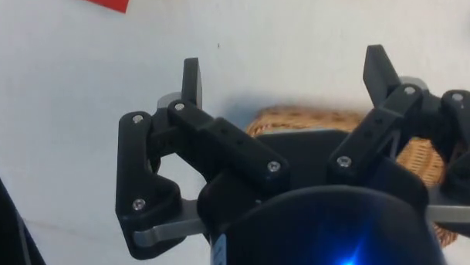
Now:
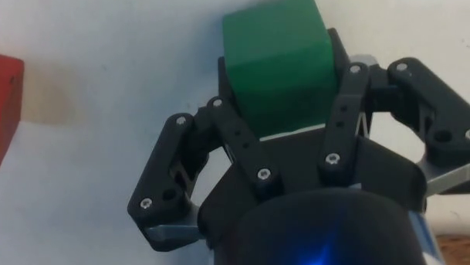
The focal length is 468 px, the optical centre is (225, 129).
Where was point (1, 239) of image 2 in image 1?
[97, 92]
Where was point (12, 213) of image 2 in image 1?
[110, 70]
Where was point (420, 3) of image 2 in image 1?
out of view
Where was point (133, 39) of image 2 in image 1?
out of view
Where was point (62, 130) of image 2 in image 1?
[160, 0]
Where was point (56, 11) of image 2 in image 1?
out of view
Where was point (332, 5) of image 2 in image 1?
out of view
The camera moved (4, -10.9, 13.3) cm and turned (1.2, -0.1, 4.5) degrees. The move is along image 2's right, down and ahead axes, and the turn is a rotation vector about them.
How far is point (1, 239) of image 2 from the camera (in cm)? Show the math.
In image 1: (97, 92)
Lens distortion: small
With the camera's turn undone = (97, 92) rotated by (-1.2, 0.1, -4.5) degrees = (96, 112)
Parallax in y = 112 - 239 = -127 px
Pixels from centre = 112 - 129 = -17 px
Depth = (focal length × move down - pixels from centre × move ahead) / parallax = (468 × (-10.9) - (-17) × 13.3) / (-127) = (-5101.2 - (-226.1)) / (-127) = -4875.1 / (-127) = 38.4 cm
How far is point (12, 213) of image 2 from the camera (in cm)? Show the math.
In image 1: (110, 70)
Lens distortion: small
With the camera's turn undone = (110, 70) rotated by (-1.2, 0.1, -4.5) degrees = (107, 89)
Parallax in y = 89 - 213 = -124 px
Pixels from centre = 89 - 129 = -40 px
Depth = (focal length × move down - pixels from centre × move ahead) / parallax = (468 × (-10.9) - (-40) × 13.3) / (-124) = (-5101.2 - (-532)) / (-124) = -4569.2 / (-124) = 36.8 cm
